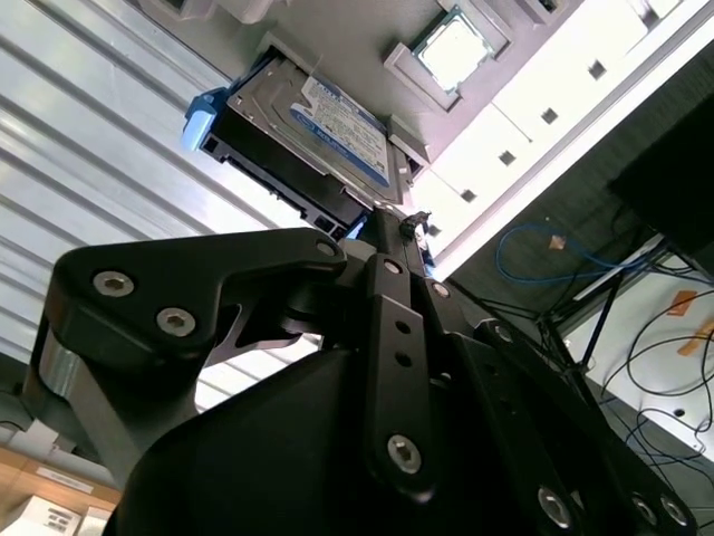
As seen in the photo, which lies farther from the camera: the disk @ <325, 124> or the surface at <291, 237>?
The disk @ <325, 124>
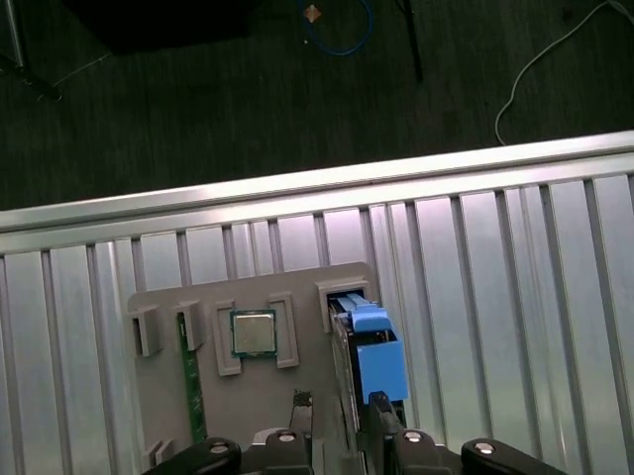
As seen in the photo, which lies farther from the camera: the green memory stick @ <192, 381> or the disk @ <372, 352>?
The green memory stick
